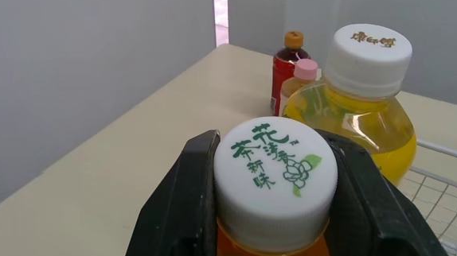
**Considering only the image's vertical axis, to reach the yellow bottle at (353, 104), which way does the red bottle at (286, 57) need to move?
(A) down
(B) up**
(A)

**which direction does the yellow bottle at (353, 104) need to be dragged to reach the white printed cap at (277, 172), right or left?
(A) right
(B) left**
(B)

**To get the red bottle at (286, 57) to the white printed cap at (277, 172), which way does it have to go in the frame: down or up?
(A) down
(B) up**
(A)

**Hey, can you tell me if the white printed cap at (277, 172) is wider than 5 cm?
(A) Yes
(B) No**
(B)

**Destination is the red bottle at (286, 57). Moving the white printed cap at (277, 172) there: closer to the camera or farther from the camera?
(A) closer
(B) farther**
(B)

